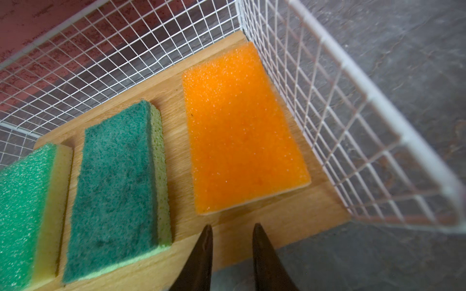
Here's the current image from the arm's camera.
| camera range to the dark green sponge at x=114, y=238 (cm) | 10.3 |
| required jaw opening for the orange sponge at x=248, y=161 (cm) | 6.6 |
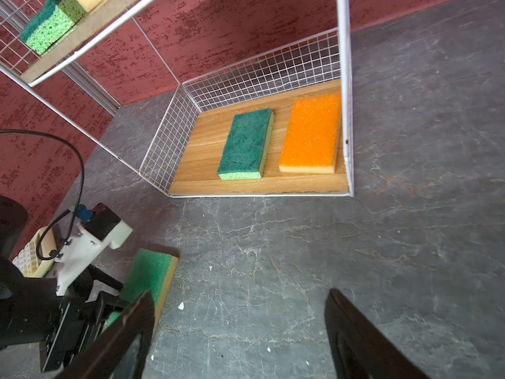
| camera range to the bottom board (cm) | 37.4 |
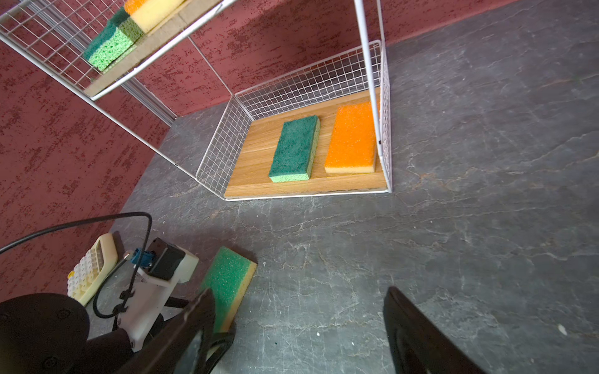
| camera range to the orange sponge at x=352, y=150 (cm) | 29.6 |
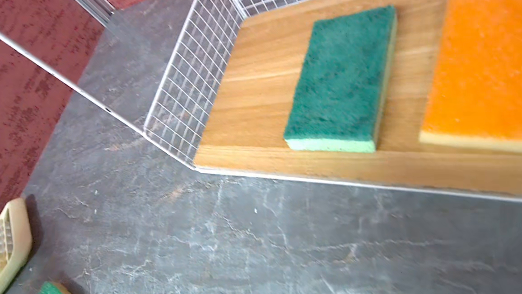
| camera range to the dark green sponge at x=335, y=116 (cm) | 23.0 |
